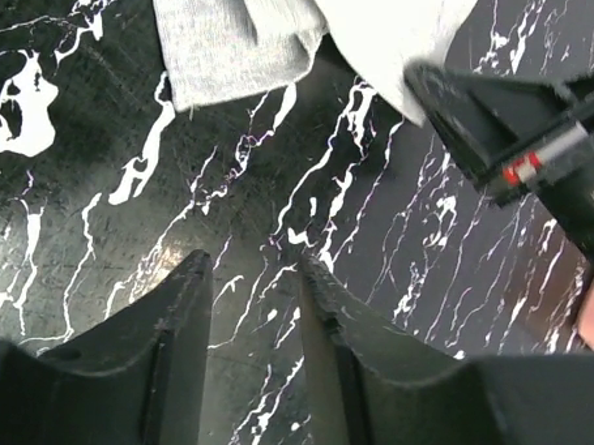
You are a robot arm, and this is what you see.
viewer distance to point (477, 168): 30.1 centimeters
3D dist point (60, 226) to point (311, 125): 14.3 centimeters
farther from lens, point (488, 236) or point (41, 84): Point (488, 236)
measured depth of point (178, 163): 23.6 centimeters
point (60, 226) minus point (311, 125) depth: -7.7 centimeters
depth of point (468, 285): 44.5 centimeters
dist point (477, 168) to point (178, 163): 17.3 centimeters
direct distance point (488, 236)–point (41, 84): 37.5 centimeters
